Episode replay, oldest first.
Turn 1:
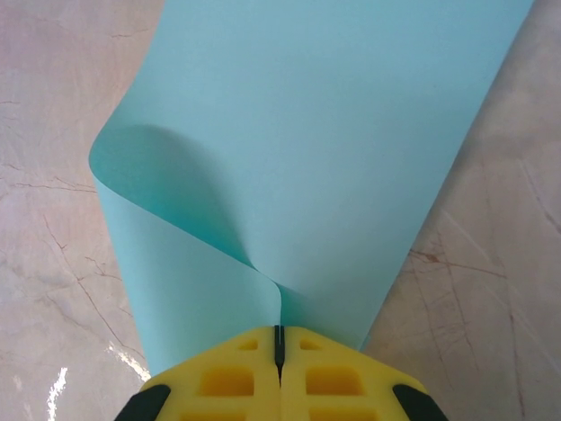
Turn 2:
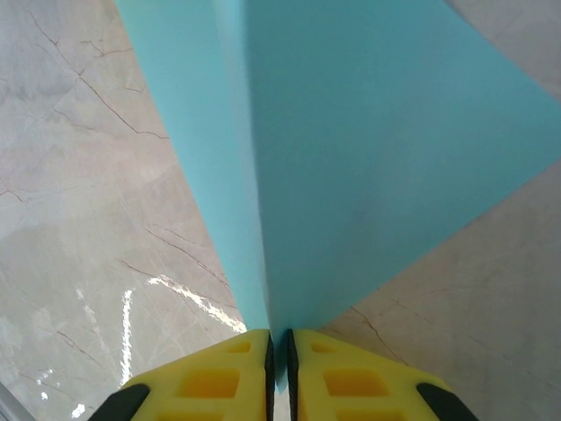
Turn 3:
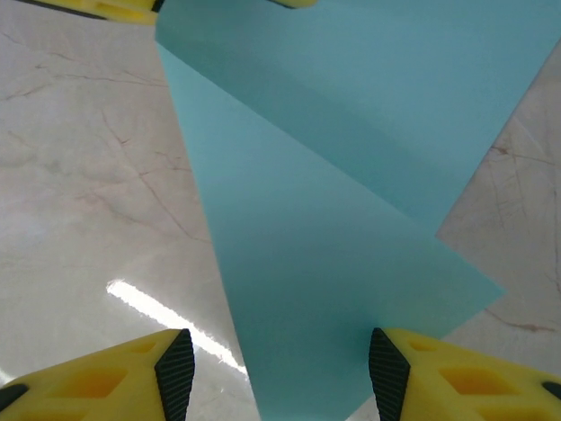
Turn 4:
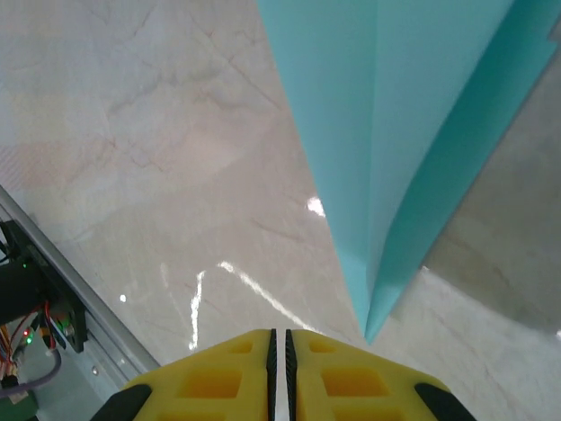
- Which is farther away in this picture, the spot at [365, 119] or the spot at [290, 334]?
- the spot at [365, 119]
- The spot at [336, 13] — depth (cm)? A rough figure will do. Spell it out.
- eleven centimetres
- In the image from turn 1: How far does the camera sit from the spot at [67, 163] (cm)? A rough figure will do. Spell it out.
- thirteen centimetres
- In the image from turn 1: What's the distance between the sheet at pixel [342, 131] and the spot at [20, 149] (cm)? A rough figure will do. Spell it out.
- thirteen centimetres
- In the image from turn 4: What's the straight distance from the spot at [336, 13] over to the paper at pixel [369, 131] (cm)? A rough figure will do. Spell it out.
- four centimetres
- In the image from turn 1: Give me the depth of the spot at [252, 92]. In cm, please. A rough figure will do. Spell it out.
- nine centimetres
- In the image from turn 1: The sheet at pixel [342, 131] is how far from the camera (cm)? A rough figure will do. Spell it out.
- eight centimetres
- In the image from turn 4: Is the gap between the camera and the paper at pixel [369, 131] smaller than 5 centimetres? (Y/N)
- N
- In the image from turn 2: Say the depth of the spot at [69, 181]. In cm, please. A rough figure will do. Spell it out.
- thirteen centimetres
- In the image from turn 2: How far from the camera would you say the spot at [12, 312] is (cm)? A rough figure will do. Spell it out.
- nineteen centimetres
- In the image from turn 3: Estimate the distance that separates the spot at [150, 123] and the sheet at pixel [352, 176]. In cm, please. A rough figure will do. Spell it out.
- eight centimetres
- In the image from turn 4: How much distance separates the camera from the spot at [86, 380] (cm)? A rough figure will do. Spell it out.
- forty centimetres
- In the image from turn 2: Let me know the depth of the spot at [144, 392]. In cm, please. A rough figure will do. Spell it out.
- six centimetres
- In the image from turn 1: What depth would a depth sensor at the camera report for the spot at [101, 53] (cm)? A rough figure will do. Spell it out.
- twelve centimetres
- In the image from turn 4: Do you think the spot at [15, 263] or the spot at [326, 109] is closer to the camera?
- the spot at [326, 109]
